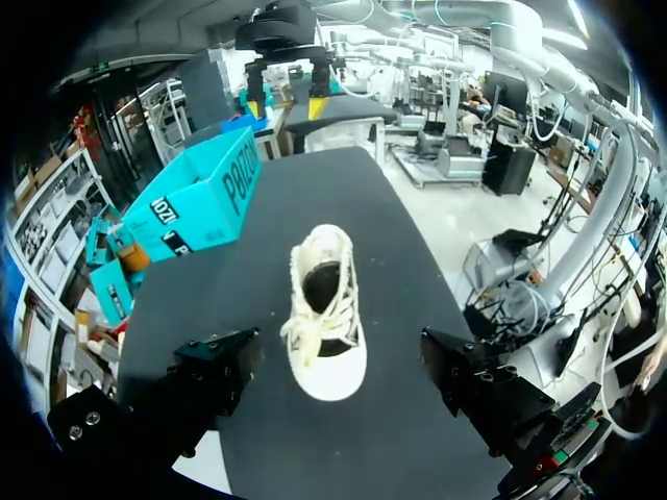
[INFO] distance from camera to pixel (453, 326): 28.5 cm
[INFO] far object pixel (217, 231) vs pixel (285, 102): Pixel (285, 102)
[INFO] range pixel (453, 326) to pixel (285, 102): 232.8 cm
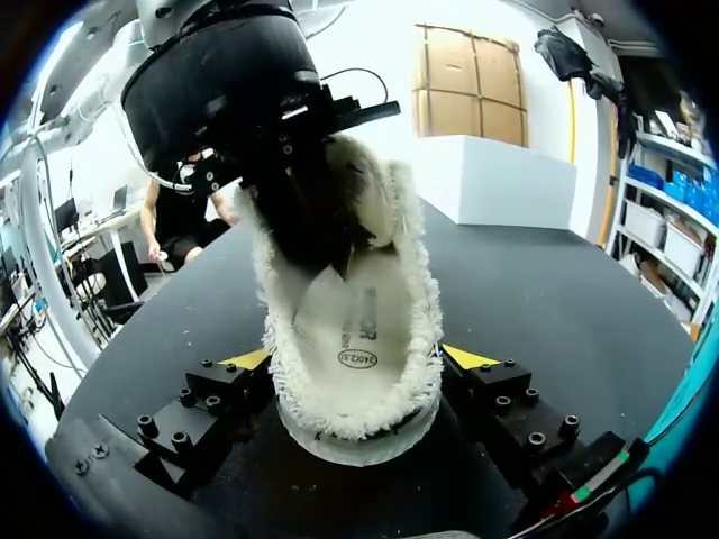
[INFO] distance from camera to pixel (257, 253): 10.9 cm
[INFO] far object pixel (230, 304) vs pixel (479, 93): Pixel (479, 93)
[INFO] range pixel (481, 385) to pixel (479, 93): 164.6 cm
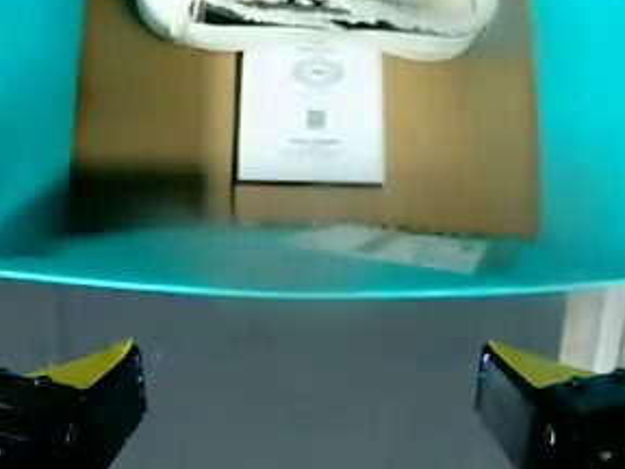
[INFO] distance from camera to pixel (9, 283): 35.5 cm
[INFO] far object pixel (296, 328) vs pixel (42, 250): Pixel (296, 328)
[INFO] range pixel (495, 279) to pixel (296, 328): 18.7 cm
